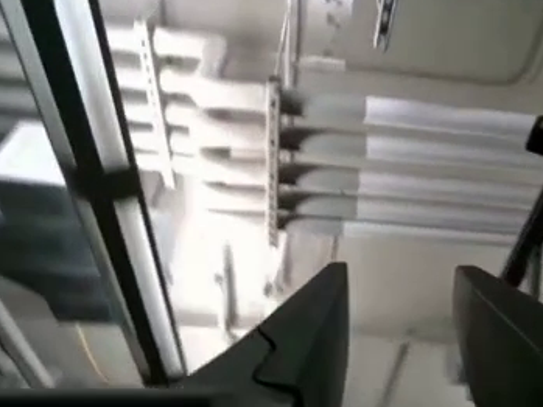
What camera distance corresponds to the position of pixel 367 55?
1.174 metres

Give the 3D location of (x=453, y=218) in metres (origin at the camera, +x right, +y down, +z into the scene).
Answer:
(0.523, 0.043, 1.390)

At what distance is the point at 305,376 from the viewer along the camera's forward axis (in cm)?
6.2

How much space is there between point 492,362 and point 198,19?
1.189 m

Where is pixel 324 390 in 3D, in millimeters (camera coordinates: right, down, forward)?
(8, 27, 73)

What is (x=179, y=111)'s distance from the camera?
128.5 cm

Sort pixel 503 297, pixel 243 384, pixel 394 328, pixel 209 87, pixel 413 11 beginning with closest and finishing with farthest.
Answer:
pixel 243 384, pixel 503 297, pixel 413 11, pixel 209 87, pixel 394 328

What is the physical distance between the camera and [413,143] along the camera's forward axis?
4.126ft

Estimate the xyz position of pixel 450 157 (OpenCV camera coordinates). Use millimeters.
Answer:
(467, -120, 1262)

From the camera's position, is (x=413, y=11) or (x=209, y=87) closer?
(x=413, y=11)

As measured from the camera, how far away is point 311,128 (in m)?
1.288

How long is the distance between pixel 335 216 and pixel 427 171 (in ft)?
0.965

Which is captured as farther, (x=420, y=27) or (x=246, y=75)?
(x=246, y=75)

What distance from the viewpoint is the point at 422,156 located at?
4.174 ft

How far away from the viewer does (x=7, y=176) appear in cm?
152.9

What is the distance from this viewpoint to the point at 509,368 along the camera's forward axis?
0.072m

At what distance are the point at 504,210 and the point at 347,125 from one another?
524mm

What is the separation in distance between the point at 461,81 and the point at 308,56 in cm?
37.9

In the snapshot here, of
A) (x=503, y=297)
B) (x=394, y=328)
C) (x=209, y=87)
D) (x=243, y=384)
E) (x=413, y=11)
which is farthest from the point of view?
(x=394, y=328)

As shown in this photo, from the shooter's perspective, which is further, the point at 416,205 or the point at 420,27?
the point at 416,205

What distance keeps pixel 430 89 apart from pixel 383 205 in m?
0.356

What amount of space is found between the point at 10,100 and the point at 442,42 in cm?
109.9

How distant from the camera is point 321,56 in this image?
1.190m
